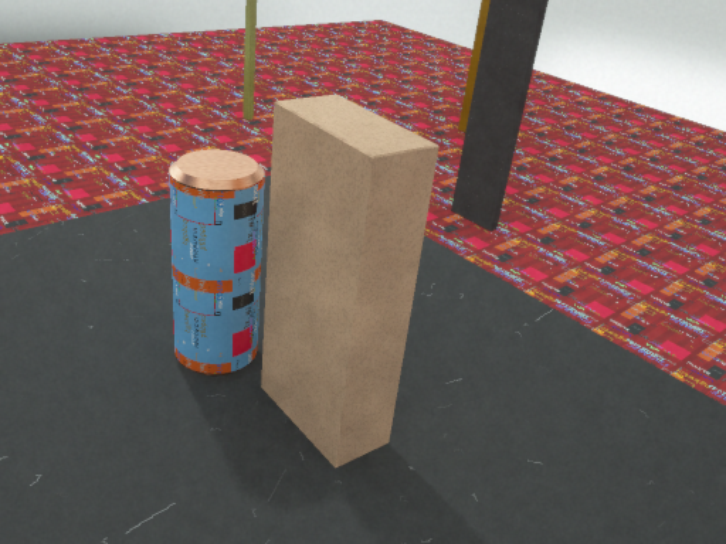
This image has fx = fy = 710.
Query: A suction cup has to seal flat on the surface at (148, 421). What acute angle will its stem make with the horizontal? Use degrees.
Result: 90 deg
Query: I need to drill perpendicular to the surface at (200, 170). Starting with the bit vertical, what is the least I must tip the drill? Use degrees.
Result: 1 deg
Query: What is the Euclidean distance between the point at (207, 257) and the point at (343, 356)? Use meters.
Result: 0.103 m
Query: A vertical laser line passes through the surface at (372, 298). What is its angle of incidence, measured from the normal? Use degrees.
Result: 90 deg
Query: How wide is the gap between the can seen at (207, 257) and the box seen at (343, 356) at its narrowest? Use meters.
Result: 0.018 m
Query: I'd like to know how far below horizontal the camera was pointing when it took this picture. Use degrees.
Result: 30 deg
